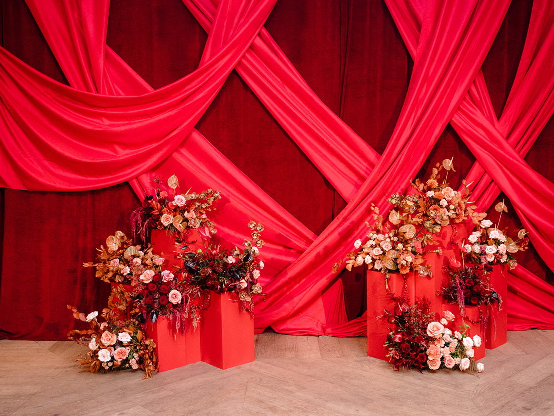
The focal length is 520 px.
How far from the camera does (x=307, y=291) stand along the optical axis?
3.74 metres

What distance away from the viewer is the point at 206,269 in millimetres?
3124

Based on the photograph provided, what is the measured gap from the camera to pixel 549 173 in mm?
3820

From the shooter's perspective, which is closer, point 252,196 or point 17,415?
point 17,415

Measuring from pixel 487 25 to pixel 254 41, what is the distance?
5.47 ft

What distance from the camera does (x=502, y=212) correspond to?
151 inches

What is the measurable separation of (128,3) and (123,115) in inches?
32.3

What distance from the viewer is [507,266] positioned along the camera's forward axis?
11.9 ft

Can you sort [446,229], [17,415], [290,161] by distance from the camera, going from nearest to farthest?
[17,415]
[446,229]
[290,161]

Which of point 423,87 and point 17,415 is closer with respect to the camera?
point 17,415

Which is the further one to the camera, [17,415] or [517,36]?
[517,36]

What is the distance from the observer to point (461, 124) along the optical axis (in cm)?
368

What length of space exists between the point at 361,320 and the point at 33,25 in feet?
10.3

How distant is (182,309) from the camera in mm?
3153

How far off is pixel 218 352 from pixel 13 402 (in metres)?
1.08

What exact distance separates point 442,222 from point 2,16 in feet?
10.9

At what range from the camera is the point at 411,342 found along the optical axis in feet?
9.97

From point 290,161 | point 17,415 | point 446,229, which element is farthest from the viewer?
point 290,161

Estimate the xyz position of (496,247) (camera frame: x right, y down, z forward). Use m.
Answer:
(1.39, 0.25, 3.26)

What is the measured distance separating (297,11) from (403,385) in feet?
8.52

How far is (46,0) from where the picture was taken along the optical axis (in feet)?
12.0

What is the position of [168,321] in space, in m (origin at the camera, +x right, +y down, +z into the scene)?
(-0.64, 0.67, 3.15)

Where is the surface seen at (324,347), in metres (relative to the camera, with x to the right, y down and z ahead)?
(0.32, 0.93, 3.51)
